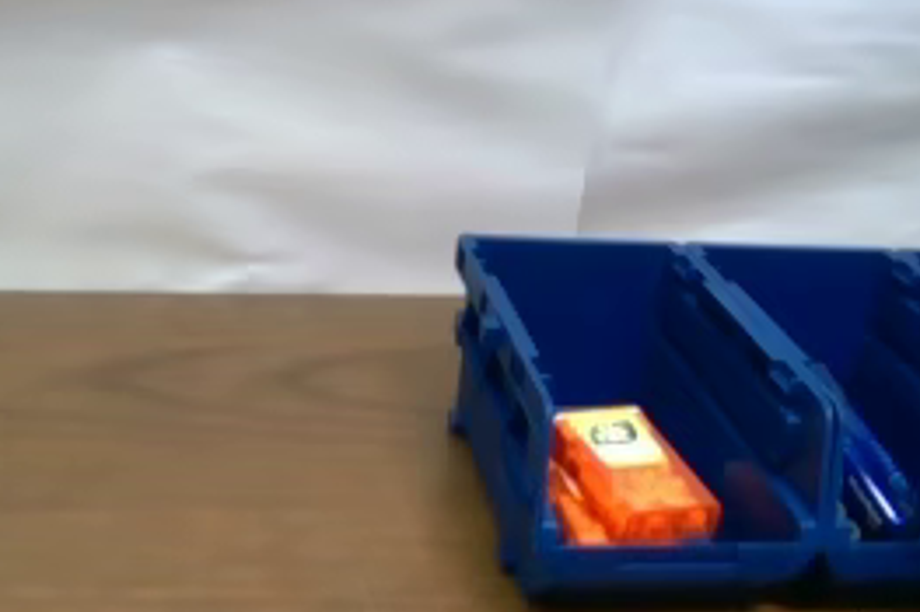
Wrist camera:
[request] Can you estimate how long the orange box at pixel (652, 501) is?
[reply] 62 millimeters
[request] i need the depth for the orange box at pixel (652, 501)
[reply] 385 millimeters
